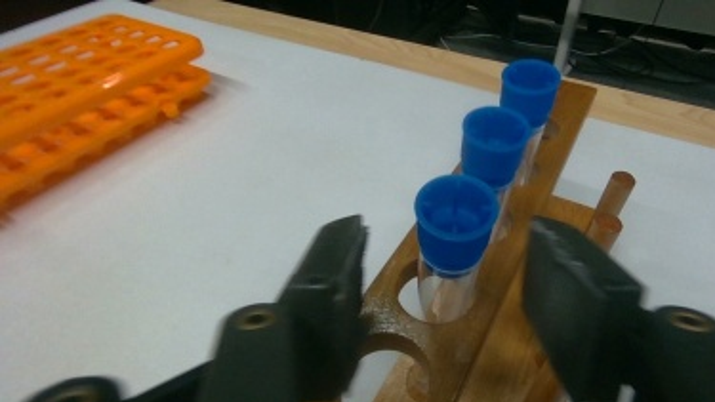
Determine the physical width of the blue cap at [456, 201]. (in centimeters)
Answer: about 1.3 cm
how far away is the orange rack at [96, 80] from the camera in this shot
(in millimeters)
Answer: about 289 mm
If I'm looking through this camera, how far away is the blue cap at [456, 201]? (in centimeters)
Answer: about 7.9 cm
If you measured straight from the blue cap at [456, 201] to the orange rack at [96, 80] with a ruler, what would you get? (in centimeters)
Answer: about 32.4 cm
